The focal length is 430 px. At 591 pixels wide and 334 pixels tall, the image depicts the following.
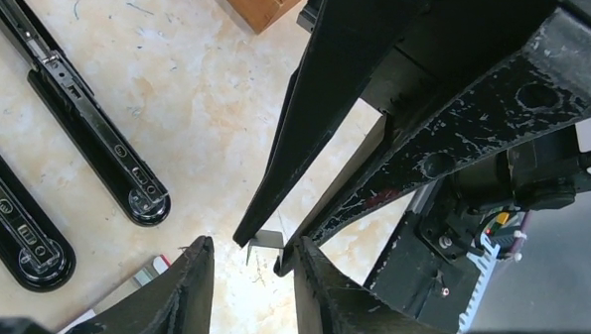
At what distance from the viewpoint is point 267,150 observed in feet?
1.347

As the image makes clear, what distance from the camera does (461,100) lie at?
107 millimetres

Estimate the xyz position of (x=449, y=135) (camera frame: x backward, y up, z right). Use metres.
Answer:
(-0.116, 0.008, 0.039)

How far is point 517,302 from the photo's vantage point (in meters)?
0.524

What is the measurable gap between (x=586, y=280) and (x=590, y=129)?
322 millimetres

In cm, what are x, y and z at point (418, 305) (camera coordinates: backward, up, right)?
(-44.6, -14.3, 12.5)

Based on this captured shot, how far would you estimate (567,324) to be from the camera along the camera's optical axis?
560 millimetres

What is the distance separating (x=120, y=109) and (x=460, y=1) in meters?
0.304

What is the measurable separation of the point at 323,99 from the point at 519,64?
5.0cm

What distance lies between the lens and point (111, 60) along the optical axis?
355mm

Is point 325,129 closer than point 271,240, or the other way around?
point 325,129

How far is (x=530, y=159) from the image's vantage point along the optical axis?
413 mm

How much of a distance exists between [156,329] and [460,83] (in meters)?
0.088

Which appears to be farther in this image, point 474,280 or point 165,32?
point 474,280

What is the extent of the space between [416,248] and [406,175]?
0.363 meters

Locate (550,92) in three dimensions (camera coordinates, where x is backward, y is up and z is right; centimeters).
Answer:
(-9.4, 1.5, 5.2)

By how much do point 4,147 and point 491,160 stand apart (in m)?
0.451

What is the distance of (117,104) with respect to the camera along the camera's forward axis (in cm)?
34.8

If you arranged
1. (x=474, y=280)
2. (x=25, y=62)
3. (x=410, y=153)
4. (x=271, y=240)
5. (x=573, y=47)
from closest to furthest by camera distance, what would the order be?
(x=573, y=47) → (x=410, y=153) → (x=271, y=240) → (x=25, y=62) → (x=474, y=280)

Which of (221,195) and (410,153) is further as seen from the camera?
(221,195)

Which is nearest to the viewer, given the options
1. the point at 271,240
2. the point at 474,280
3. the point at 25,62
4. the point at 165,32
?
the point at 271,240

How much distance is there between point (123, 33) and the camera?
1.208ft

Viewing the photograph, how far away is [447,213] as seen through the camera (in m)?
0.489
